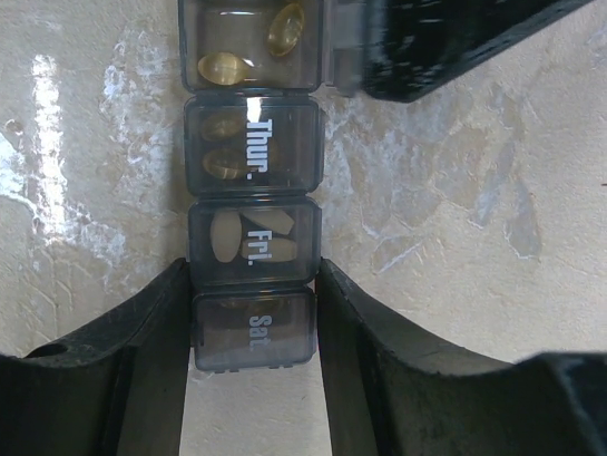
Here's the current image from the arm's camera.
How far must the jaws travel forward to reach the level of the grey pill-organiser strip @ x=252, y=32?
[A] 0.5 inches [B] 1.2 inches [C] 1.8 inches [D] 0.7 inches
[B] 1.2 inches
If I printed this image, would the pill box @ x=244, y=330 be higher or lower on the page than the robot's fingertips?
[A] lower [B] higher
[A] lower
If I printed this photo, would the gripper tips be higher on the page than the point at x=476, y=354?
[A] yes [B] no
[A] yes
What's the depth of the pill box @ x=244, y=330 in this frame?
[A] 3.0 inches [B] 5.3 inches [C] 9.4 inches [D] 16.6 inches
[B] 5.3 inches
